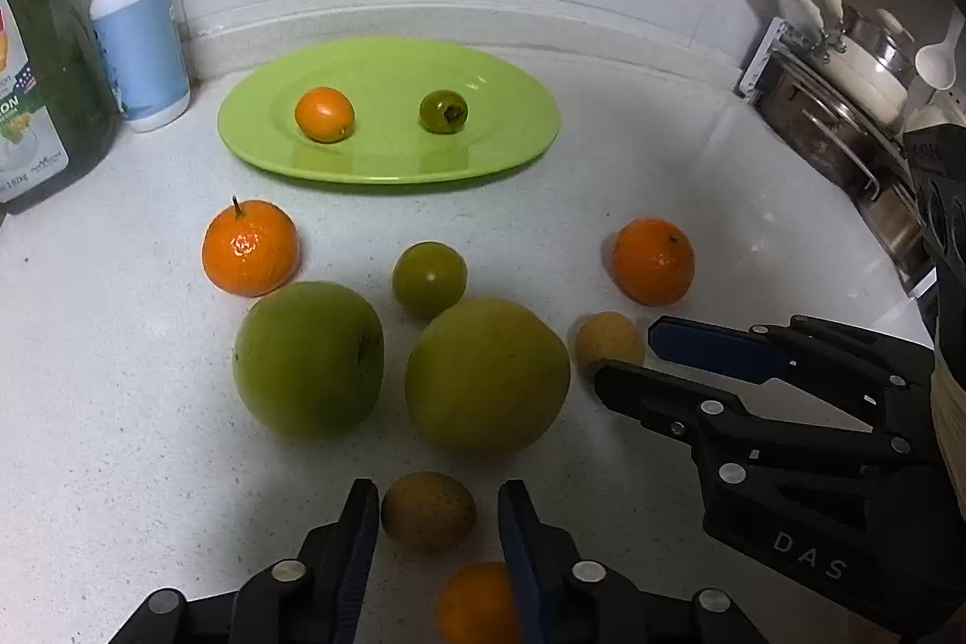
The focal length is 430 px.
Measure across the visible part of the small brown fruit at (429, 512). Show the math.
Actual span ≈ 2.5 cm
Edge pixels: (429, 471), (429, 555)
Span in the image = 555 − 471 = 84 px
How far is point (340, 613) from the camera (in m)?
0.07
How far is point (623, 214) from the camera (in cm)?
22.0
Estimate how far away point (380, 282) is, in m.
0.18
